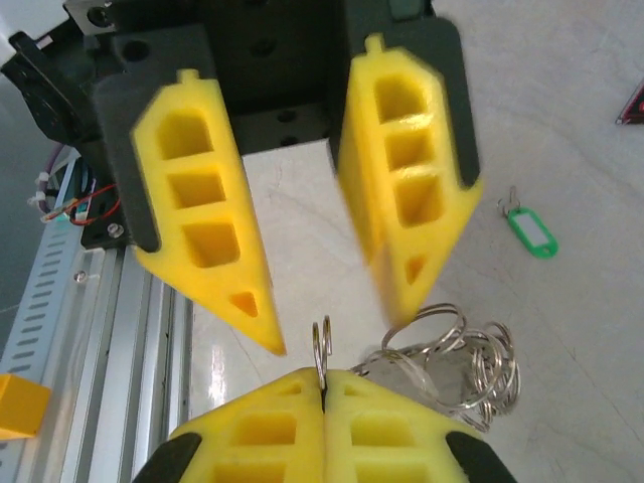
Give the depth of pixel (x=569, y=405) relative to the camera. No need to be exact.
I'd say 235 millimeters.
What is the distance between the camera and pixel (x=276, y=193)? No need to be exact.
I'd say 371 millimeters.
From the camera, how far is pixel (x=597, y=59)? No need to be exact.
I'd estimate 419 millimeters.
